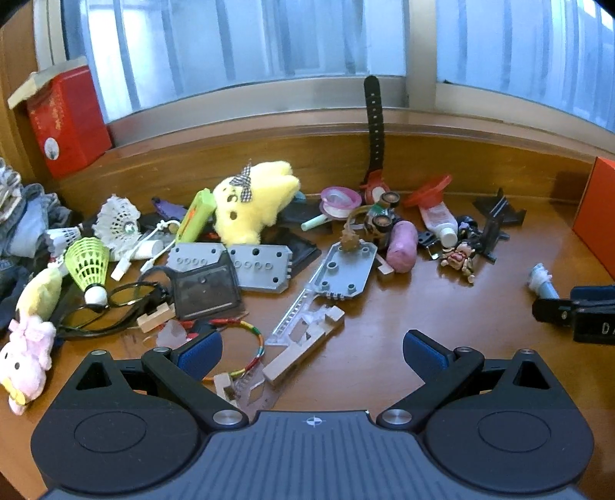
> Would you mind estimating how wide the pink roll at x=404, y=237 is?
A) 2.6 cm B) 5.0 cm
A)
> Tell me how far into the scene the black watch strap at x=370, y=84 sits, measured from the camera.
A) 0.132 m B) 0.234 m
B)
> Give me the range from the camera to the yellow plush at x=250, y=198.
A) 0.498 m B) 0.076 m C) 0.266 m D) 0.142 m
C)
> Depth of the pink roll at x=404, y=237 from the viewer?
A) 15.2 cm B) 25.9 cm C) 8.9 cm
B)
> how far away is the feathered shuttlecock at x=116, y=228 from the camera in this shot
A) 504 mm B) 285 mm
B)
